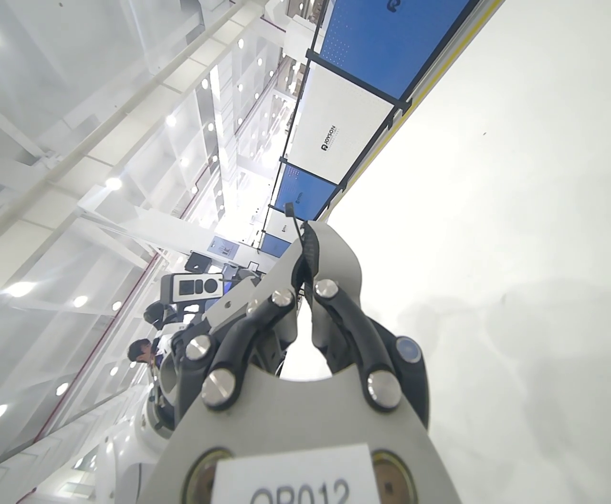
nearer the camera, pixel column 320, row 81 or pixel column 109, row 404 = pixel column 320, row 81
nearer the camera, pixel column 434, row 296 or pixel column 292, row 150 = pixel column 434, row 296
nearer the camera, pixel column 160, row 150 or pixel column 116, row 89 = pixel column 116, row 89
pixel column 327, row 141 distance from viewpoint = 2.76 meters
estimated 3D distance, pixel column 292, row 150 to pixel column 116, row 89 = 4.38 meters
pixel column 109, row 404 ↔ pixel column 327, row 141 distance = 9.01 meters
